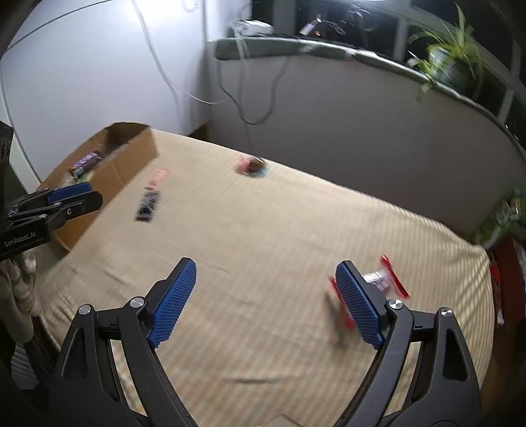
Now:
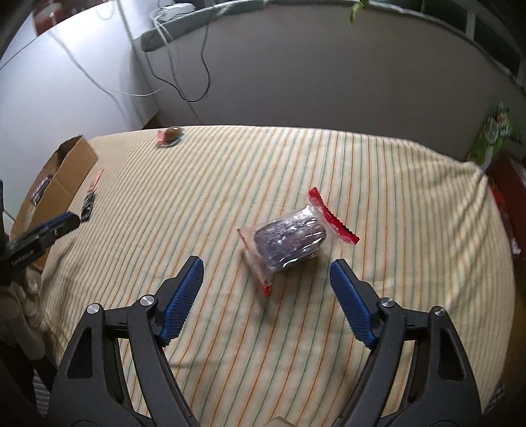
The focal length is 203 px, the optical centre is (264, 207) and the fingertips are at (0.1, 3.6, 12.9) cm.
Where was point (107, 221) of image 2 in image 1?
[177, 232]
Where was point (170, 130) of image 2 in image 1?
[254, 160]
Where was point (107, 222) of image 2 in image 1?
[177, 233]
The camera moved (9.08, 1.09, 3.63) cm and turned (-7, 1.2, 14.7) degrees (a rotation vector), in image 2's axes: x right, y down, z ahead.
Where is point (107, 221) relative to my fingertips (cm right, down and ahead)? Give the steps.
In image 1: (177, 232)
Lens distortion: too large to triangulate
Depth by eye ~ 19.6 cm
Right of the camera ~ -19.5 cm
Down from the camera ~ 1.7 cm
From the fingertips = (right, down, depth) - fingertips = (-19.5, 1.7, 19.6) - (0.1, 3.6, 12.9) = (-19.6, -1.9, 6.7) cm
Between the fingers? no
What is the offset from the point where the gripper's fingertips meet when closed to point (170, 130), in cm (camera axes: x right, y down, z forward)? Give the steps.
In image 1: (254, 160)
Lens distortion: too large to triangulate
Depth by eye ~ 25.3 cm
Right of the camera ~ -13.5 cm
Down from the camera ~ -11.1 cm
From the fingertips = (right, down, depth) - fingertips = (-13.5, -11.1, 25.3) - (0.1, 3.6, 12.9) = (-13.6, -14.7, 12.4) cm
Between the fingers? no
